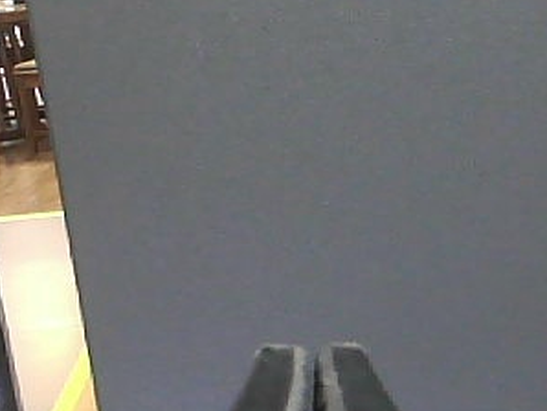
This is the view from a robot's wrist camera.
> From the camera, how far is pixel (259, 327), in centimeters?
Around 52.6 cm.
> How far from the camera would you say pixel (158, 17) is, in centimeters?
Around 47.3 cm.
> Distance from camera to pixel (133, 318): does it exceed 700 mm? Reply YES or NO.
NO.
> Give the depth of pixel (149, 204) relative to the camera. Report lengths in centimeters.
Around 51.3 cm.
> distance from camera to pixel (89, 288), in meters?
Around 0.531 m.
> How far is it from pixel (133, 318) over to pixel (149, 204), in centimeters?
Around 7.3 cm.
